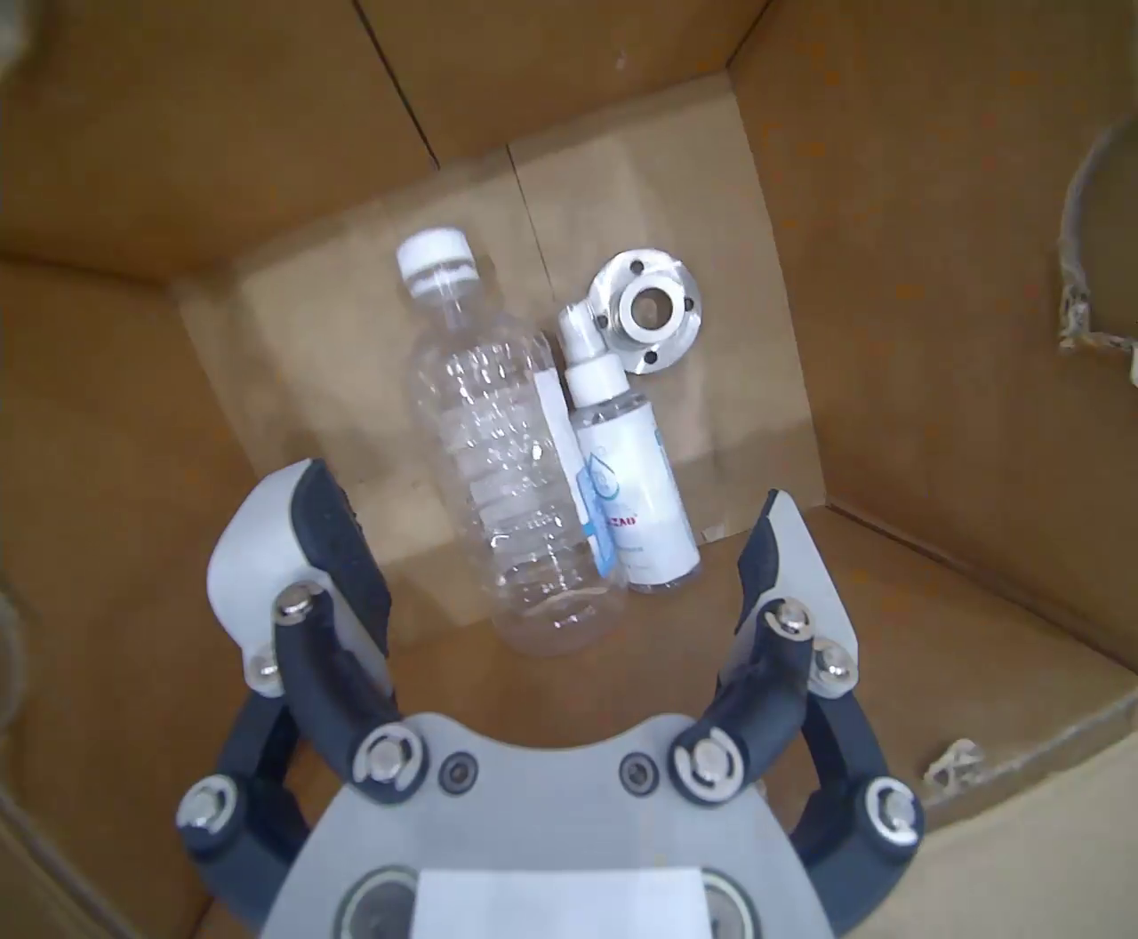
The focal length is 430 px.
| gripper opening for the bottle located at (484, 386) | 0.059 metres. |
| max dimension of the bottle located at (484, 386) | 0.187 metres. |
